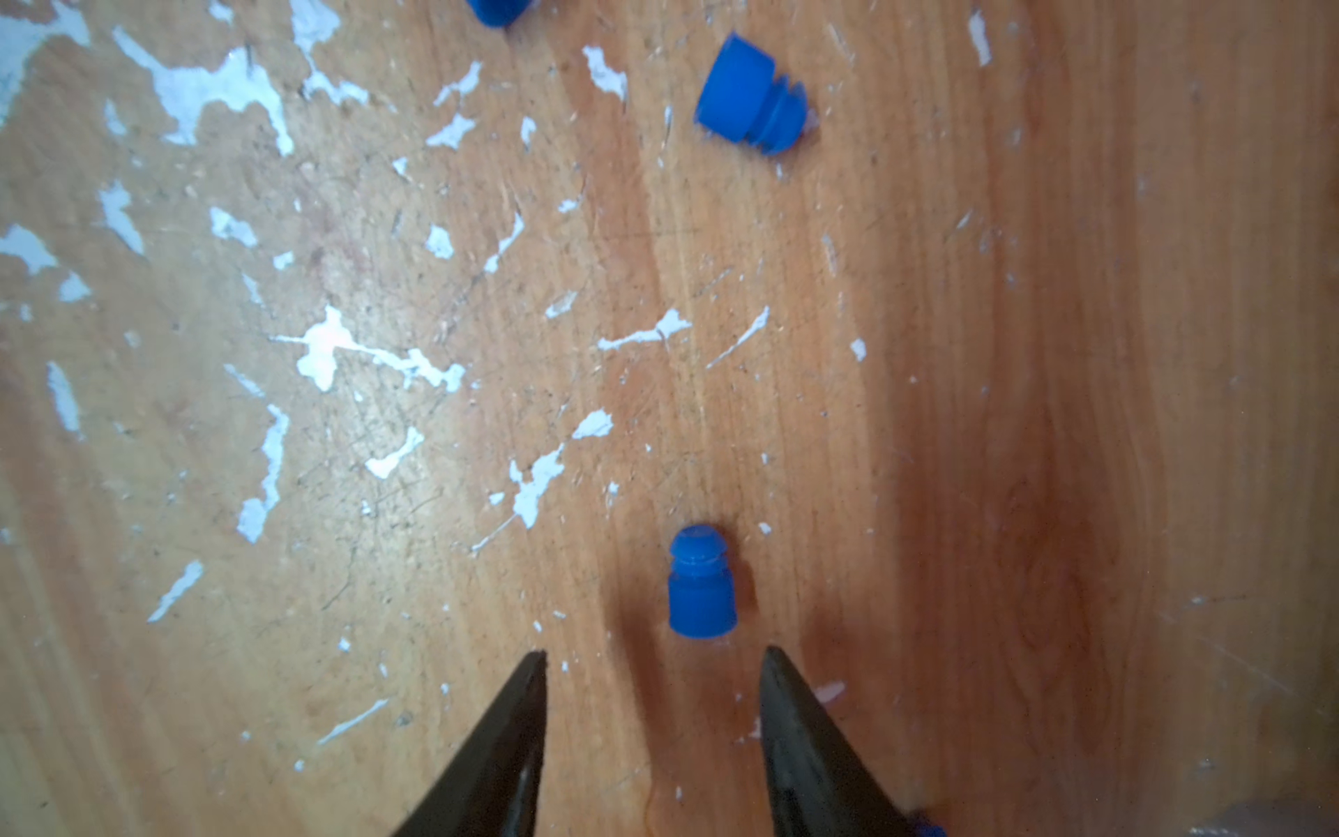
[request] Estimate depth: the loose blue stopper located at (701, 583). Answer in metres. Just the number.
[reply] 0.109
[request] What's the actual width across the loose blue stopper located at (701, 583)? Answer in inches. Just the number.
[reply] 0.6
